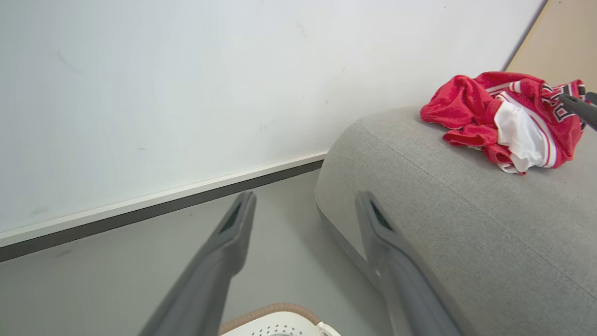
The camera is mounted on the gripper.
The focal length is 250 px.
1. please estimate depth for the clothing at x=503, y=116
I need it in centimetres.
approximately 40.1 cm
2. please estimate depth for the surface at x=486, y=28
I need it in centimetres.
approximately 99.6 cm
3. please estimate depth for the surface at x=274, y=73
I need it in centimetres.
approximately 58.4 cm
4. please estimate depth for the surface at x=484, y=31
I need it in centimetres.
approximately 100.5 cm
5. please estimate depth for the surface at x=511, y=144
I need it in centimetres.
approximately 38.0 cm
